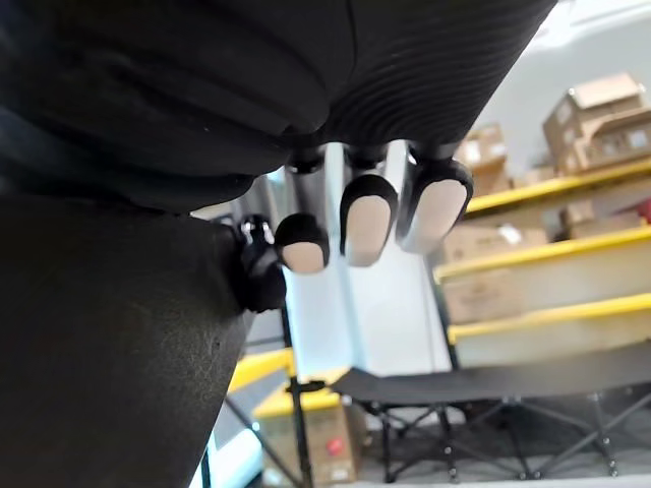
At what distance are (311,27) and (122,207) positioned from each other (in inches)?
1.89

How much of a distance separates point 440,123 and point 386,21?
0.105 feet

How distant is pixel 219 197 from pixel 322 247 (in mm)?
45

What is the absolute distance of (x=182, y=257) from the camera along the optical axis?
0.07 meters

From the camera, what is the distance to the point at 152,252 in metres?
0.07

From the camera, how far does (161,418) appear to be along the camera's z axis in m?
0.06

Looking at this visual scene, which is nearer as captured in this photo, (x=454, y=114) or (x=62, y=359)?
(x=62, y=359)

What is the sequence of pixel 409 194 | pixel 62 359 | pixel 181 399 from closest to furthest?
pixel 62 359 → pixel 181 399 → pixel 409 194

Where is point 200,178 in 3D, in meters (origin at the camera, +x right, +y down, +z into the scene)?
(-0.025, -0.016, 0.065)

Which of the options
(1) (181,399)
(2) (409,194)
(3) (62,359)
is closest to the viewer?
(3) (62,359)

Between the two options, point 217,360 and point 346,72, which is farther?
point 217,360

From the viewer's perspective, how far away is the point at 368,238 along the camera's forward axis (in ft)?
0.36

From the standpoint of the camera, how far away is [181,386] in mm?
69

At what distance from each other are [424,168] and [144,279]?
8.2 centimetres

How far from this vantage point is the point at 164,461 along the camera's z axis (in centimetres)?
6.4

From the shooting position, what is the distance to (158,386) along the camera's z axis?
6.2cm

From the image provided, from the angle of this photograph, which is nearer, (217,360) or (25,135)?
(25,135)

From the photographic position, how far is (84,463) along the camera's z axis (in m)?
0.05

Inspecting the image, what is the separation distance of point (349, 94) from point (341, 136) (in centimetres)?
1.6

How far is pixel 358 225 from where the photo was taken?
10.6cm

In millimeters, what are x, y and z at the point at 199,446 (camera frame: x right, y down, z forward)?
(-29, 47, 76)

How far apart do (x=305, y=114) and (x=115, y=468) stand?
7.5cm

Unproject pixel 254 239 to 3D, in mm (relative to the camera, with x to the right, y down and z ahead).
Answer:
(-22, -6, 106)
